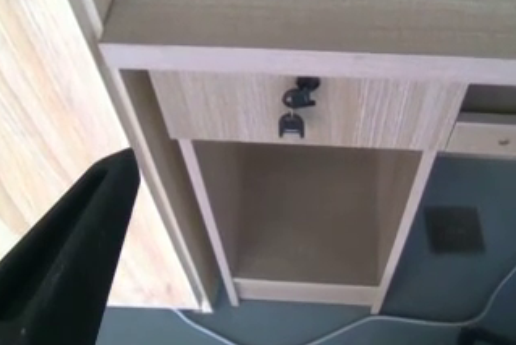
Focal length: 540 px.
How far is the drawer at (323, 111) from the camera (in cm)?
51.8
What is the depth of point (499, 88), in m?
0.51
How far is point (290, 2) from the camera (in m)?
0.46
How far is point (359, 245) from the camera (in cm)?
97.7
